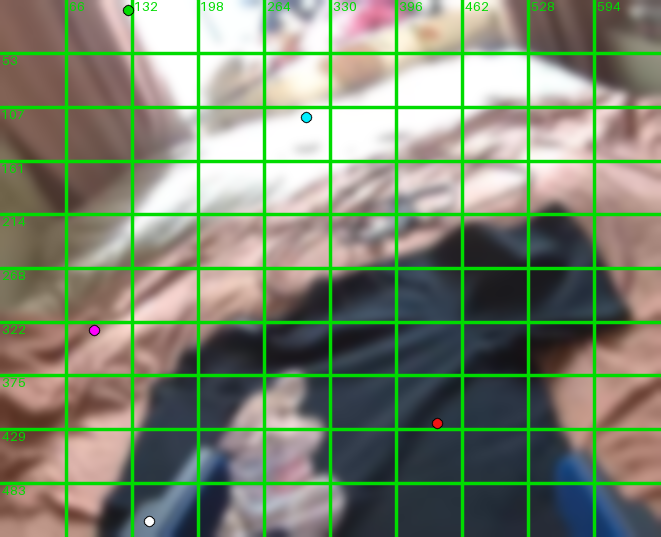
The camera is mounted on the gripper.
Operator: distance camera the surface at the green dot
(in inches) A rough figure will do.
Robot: 54 inches
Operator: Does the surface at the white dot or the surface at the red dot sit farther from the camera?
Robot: The surface at the red dot
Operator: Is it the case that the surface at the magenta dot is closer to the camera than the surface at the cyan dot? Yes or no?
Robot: Yes
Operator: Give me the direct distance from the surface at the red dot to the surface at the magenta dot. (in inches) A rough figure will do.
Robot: 37 inches
